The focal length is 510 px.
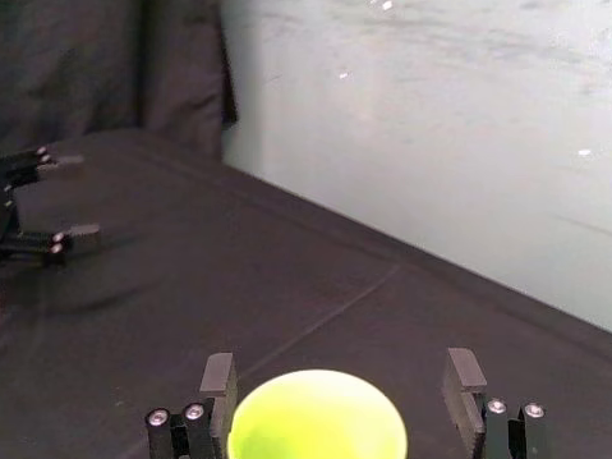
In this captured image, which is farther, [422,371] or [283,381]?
[422,371]

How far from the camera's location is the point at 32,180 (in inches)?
15.30

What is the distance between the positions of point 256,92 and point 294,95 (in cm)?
12.1

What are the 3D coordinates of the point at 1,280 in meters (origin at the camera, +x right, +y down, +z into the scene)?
(-0.275, 0.046, 0.451)

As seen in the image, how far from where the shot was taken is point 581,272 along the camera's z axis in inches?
25.61

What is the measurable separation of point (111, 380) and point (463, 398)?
0.870ft

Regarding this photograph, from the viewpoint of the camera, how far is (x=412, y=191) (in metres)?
0.822

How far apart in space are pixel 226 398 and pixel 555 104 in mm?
591

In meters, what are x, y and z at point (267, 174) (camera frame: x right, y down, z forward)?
(-0.084, -0.119, 1.116)

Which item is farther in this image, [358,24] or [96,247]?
[358,24]

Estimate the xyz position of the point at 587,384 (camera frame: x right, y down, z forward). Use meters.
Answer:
(0.192, 0.105, 0.334)

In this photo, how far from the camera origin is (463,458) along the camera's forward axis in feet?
0.935

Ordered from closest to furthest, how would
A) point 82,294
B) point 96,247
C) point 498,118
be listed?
point 82,294, point 96,247, point 498,118

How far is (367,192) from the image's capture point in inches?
35.46

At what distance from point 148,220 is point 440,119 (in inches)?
17.20

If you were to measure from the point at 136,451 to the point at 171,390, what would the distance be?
0.050m

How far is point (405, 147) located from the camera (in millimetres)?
804

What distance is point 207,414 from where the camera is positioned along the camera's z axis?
0.154 metres

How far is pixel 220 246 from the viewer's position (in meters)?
0.504

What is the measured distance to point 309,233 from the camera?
1.717 ft

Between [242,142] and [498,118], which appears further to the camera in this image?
[242,142]

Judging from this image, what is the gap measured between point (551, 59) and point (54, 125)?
0.697m

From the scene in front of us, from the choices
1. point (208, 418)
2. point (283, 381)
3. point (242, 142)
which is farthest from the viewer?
point (242, 142)
